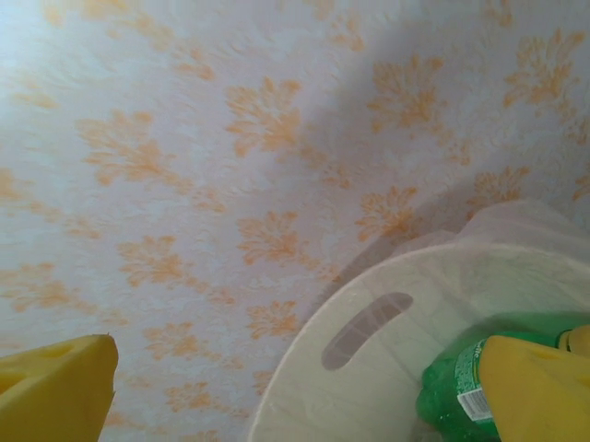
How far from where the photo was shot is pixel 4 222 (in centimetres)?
24.5

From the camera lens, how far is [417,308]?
268 millimetres

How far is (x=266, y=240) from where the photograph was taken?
285 mm

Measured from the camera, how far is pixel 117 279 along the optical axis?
285mm

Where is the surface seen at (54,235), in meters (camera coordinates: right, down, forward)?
(-0.175, 0.012, 0.256)

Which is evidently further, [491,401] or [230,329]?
[230,329]

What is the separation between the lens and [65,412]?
0.243 ft

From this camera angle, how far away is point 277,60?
0.213 meters

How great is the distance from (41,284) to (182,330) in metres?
0.117

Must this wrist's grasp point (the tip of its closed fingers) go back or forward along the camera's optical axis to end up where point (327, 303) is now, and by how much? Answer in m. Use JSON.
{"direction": "forward", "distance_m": 0.169}

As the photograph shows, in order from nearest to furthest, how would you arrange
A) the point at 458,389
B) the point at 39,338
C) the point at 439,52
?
the point at 439,52 < the point at 458,389 < the point at 39,338

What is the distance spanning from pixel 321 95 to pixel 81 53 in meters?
0.139

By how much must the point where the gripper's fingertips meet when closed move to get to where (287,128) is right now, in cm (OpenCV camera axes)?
(-0.8, -9.4, 14.4)

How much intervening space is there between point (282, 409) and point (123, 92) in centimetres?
24.2

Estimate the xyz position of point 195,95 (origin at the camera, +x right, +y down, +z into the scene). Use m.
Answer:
(-0.062, -0.075, 0.218)

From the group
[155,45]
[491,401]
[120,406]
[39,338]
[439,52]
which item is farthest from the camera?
[120,406]

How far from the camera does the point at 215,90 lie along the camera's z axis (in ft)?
0.715

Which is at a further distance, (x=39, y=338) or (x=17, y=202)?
(x=39, y=338)

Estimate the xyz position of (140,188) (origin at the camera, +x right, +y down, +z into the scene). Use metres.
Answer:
(-0.108, -0.020, 0.246)

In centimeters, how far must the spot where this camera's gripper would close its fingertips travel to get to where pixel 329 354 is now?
20.3

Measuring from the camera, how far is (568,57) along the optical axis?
23.7 cm

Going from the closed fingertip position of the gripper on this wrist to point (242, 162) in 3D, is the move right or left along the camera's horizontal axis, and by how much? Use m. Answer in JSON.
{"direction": "left", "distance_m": 0.038}

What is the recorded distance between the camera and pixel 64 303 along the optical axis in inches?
11.42

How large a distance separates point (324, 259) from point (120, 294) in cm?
17.0

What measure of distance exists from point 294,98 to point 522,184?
20.1cm

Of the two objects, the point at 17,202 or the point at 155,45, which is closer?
the point at 155,45

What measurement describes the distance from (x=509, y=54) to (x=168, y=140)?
8.93 inches
